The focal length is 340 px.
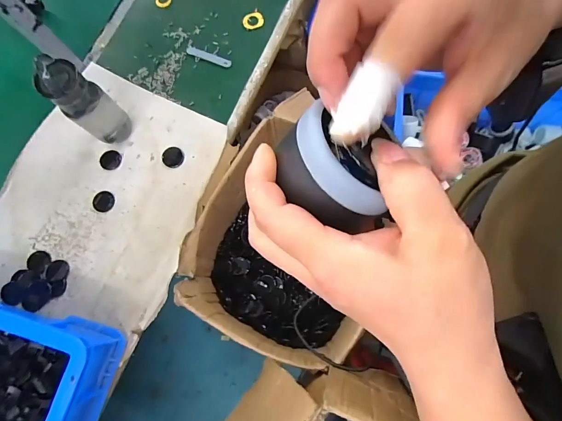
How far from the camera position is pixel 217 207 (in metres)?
0.626

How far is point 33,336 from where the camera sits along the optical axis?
0.432 metres

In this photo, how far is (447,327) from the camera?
0.126 metres

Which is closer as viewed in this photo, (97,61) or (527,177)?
(527,177)

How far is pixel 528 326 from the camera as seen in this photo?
0.184 metres

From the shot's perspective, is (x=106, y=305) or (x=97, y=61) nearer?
(x=106, y=305)

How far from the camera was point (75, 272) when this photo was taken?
1.855 feet

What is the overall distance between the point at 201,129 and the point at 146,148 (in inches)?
4.12

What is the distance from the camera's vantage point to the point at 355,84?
126 millimetres

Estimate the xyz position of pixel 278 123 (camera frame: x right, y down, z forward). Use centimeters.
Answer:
(-0.5, -16.4, 63.0)

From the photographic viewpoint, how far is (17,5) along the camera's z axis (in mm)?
492

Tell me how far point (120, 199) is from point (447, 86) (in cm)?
57.1

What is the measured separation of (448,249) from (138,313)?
20.96 inches

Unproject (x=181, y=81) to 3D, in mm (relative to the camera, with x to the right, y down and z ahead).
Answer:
(-190, -246, 640)

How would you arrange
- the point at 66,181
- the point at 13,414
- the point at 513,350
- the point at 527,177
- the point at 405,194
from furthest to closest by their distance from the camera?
the point at 66,181 > the point at 13,414 > the point at 527,177 > the point at 513,350 > the point at 405,194

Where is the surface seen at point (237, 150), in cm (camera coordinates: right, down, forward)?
(-7.8, -11.0, 60.7)

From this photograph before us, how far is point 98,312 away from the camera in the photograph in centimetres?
53.9

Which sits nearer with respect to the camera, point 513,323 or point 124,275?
point 513,323

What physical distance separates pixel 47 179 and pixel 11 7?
10.48 inches

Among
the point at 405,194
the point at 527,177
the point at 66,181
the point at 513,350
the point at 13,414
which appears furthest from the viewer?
the point at 66,181

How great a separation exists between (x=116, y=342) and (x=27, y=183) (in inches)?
13.03

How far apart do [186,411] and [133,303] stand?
902 mm

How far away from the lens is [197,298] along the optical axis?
1.936 ft
